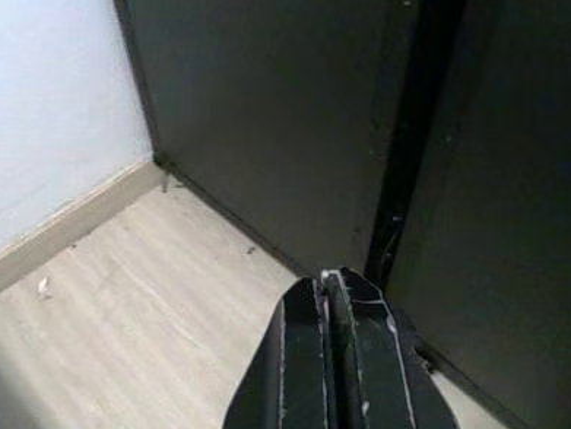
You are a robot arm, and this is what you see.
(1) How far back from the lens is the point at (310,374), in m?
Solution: approx. 0.078 metres
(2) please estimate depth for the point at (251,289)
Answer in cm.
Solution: approx. 100.3 centimetres
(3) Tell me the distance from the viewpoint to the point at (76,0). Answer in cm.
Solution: approx. 81.4 centimetres
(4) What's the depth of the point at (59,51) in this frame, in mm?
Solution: approx. 837 millimetres
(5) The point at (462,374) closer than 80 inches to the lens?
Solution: yep
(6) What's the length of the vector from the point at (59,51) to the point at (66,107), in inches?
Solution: approx. 3.6 inches
